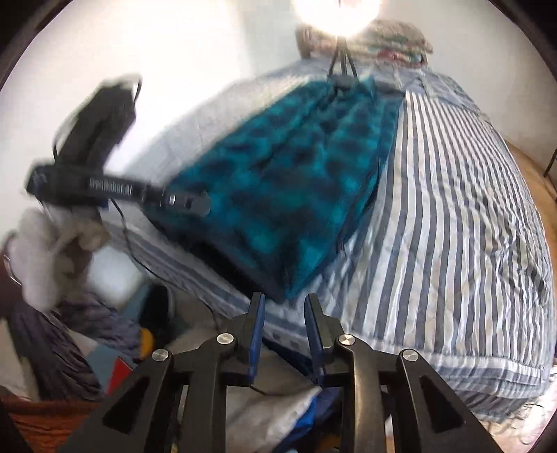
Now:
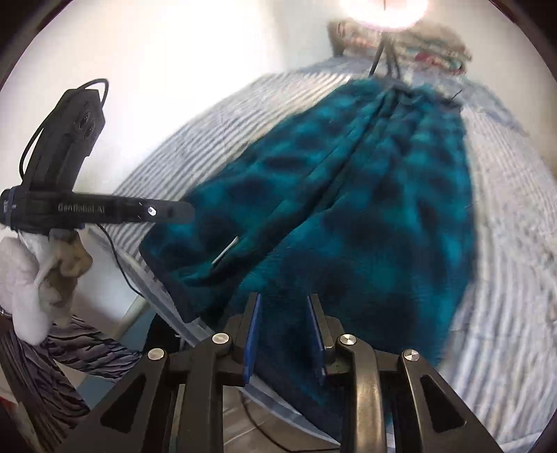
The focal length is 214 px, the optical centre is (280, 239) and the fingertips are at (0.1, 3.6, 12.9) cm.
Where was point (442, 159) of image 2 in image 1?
[360, 131]
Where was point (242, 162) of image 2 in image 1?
[212, 149]
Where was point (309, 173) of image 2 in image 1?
[258, 151]
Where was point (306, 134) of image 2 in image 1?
[260, 127]
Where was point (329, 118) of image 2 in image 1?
[277, 114]
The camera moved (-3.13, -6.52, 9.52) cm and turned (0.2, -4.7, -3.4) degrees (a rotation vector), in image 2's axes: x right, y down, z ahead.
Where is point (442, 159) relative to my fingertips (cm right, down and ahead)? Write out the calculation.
Match in image 1: (360, 131)
Lens distortion: too large to triangulate
Depth ≈ 18.1 cm
Right of the camera ≈ 18.7 cm
Down from the camera ≈ -9.2 cm
Offset = (right, down, depth) - fingertips = (18.7, -9.2, 18.1) - (0.1, 3.6, 12.9) = (18.6, -12.8, 5.2) cm
Is that point where the fingertips would close? no
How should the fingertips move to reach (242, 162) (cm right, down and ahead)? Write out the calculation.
Match in image 1: (212, 149)
Lens distortion: too large to triangulate
Depth ≈ 24.0 cm
Right of the camera ≈ -4.5 cm
Down from the camera ≈ -9.2 cm
Offset = (right, down, depth) - fingertips = (-4.5, -9.2, 24.0) - (0.1, 3.6, 12.9) = (-4.6, -12.8, 11.1) cm
Is that point where the fingertips would close? no
